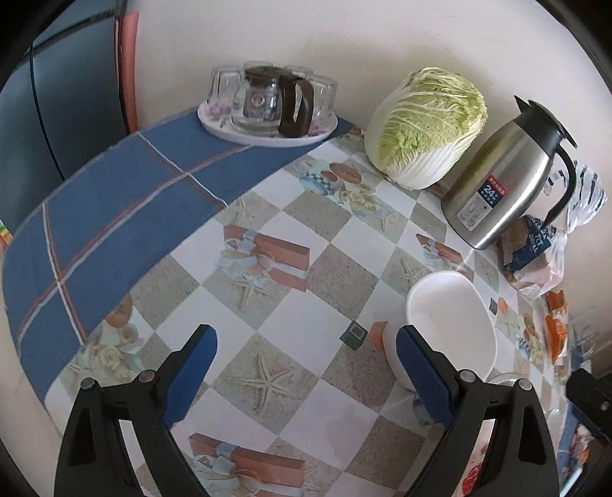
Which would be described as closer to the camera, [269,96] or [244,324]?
[244,324]

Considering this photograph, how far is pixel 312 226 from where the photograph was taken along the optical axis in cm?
26.0

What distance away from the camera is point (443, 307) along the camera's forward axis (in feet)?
0.701

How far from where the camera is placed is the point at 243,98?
29.7 cm

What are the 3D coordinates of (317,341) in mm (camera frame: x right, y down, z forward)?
(11, 68, 195)

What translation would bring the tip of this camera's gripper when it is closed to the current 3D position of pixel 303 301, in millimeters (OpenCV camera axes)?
(-1, 0, 82)

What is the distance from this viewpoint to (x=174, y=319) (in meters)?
0.176

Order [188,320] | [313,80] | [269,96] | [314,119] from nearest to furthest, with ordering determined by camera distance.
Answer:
[188,320] < [269,96] < [313,80] < [314,119]

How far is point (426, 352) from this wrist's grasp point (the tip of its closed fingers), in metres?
0.069

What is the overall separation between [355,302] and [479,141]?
1.298ft

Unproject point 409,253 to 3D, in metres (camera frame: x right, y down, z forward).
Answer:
(0.131, -0.012, 0.275)

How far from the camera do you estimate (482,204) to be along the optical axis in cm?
27.5

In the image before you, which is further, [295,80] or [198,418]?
[295,80]

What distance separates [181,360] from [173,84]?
103.4cm

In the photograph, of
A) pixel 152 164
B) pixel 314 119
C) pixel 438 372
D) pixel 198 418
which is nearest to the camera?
pixel 438 372

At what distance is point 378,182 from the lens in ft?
1.110

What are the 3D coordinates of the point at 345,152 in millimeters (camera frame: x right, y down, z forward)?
(68, -187, 363)

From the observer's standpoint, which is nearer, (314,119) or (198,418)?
(198,418)

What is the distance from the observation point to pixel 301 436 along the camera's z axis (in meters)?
0.149

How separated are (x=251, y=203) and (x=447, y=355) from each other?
0.910 ft

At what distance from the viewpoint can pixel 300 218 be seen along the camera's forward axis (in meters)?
0.262

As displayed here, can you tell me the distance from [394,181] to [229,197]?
9.98 inches

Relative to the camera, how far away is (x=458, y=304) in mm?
198

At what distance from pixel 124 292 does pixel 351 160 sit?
1.197 feet

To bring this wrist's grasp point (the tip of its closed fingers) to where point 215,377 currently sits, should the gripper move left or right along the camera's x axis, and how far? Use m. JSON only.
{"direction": "left", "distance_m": 0.071}

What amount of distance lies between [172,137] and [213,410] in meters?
0.393

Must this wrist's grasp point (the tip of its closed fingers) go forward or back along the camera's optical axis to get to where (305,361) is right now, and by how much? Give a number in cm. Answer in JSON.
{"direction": "forward", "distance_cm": 5.3}
